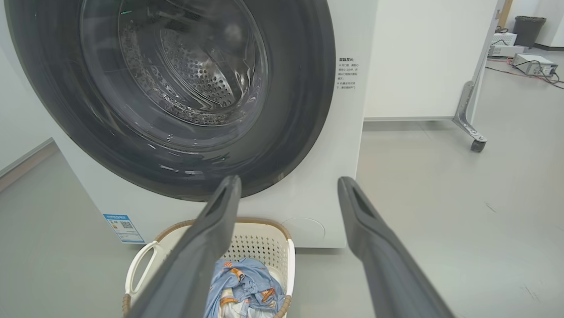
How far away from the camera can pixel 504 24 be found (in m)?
2.380

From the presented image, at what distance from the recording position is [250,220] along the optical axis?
520 mm

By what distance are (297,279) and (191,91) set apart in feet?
1.453

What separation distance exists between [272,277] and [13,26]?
553 millimetres

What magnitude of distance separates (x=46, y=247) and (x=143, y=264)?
30.2 centimetres

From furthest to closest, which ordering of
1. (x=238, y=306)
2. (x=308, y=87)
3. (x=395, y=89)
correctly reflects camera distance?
1. (x=395, y=89)
2. (x=238, y=306)
3. (x=308, y=87)

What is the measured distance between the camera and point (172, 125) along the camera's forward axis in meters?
0.400

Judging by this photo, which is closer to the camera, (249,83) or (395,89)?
(249,83)

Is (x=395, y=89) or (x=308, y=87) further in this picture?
(x=395, y=89)

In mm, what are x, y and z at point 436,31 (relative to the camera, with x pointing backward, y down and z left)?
(-850, -442, -535)

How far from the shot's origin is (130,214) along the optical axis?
54.3 centimetres

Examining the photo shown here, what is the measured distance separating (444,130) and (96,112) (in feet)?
4.002

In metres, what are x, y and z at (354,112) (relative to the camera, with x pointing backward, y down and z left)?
(-0.386, -0.072, -0.111)

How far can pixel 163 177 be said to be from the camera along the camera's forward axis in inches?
15.85

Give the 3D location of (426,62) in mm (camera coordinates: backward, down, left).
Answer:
(-906, -355, -527)

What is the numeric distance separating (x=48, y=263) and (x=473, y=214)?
114.5cm

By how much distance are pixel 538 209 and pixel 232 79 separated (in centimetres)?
89.8

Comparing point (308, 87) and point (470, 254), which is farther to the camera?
point (470, 254)

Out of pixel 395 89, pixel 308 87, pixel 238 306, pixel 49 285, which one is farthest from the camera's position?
pixel 395 89

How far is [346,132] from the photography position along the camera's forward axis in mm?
405

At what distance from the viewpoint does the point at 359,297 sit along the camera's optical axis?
513 mm

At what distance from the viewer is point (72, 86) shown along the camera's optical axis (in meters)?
0.318

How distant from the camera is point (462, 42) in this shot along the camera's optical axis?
86.9cm
